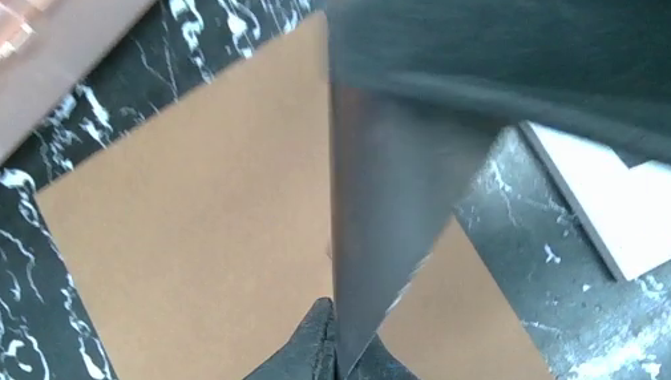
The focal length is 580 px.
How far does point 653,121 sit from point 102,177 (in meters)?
0.502

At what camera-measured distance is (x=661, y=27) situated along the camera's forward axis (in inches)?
2.57

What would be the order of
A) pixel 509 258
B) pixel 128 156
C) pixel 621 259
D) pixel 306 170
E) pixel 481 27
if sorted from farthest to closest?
pixel 128 156, pixel 306 170, pixel 509 258, pixel 621 259, pixel 481 27

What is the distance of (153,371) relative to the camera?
1.527ft

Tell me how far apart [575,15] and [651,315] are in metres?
0.410

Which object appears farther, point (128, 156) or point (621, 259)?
point (128, 156)

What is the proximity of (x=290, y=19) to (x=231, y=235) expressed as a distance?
0.192 m

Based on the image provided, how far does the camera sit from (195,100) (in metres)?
0.507

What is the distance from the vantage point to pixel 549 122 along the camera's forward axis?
7.3cm

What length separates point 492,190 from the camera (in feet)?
1.464

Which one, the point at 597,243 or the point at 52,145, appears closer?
the point at 597,243

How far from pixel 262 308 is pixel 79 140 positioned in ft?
0.748

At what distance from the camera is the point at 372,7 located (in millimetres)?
79

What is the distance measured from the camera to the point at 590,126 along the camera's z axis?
0.231 ft

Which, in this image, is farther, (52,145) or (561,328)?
(52,145)

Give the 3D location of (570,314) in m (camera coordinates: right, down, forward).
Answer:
(0.175, 0.093, 0.417)

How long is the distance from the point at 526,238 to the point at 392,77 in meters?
0.382

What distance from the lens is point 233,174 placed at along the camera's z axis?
487 millimetres

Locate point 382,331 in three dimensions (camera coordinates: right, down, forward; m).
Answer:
(0.036, 0.111, 0.440)

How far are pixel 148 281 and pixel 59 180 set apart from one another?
12.7 cm

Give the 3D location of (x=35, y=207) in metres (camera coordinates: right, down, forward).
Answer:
(-0.267, 0.017, 0.516)

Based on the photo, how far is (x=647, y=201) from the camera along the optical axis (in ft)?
1.340

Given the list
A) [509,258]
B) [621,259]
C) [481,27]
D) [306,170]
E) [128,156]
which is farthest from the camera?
[128,156]
